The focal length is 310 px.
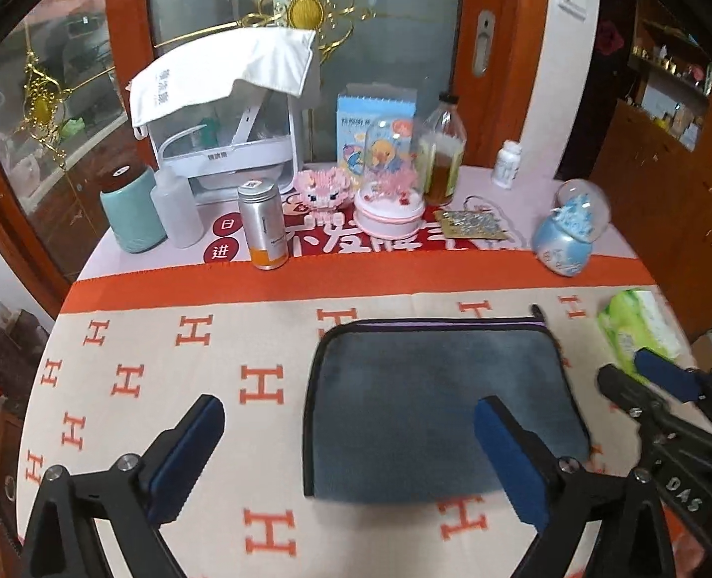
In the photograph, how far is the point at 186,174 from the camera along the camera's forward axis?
42.4 cm

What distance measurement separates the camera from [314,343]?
1.068ft

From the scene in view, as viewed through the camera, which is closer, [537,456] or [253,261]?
[537,456]

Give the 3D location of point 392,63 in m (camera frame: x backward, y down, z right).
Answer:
(-0.497, -0.460, 0.078)

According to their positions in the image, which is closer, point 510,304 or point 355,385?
point 355,385

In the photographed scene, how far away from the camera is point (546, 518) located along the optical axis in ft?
0.164

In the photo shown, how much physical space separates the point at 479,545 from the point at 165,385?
360 mm

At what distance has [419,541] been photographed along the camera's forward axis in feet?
0.634

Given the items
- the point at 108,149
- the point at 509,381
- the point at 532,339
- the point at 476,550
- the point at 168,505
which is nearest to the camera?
the point at 168,505

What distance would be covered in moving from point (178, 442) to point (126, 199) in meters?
0.435

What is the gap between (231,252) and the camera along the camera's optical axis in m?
0.420

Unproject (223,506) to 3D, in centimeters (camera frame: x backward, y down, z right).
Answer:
(-20.4, 19.3, -11.9)

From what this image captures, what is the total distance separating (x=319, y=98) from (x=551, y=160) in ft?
1.974

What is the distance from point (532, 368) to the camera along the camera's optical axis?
0.293m

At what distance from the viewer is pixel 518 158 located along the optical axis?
20.95 inches

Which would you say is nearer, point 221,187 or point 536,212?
point 221,187

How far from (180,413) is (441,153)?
1.636ft

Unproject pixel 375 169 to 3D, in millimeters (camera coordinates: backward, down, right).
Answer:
(-413, -170, 28)

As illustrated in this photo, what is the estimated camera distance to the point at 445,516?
208 mm

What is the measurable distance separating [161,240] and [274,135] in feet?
0.838

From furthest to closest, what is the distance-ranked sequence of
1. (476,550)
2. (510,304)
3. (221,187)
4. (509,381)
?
(221,187)
(510,304)
(509,381)
(476,550)

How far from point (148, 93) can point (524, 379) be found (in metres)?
0.637

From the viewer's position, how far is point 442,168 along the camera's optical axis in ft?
1.488
